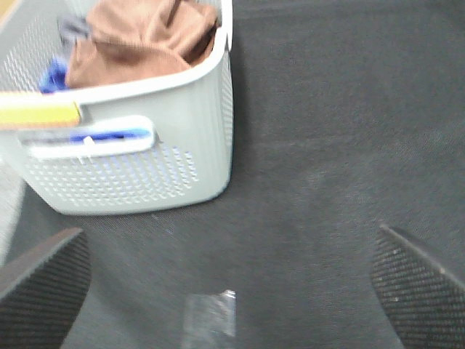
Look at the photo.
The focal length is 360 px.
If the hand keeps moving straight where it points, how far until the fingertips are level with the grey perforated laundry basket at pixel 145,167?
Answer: About 23.1 cm along the axis.
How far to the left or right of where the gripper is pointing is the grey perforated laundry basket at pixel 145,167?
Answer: Around 8.2 cm left.
